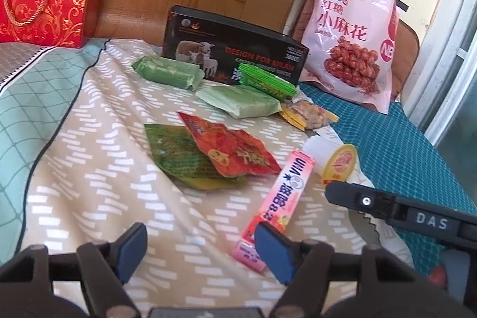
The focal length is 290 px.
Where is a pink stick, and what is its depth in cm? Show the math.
Pixel: (278, 201)
Opposite edges: (263, 202), (291, 217)
Span in the image = √((291 − 263)² + (217 − 202)²) = 32 px
True span ≈ 2.1 cm
Distance from the camera = focal length × true span ÷ span in the image = 290 × 2.1 ÷ 32 = 19.0 cm
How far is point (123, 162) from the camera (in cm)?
20.6
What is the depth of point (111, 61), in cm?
33.6
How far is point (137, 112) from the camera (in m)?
0.267
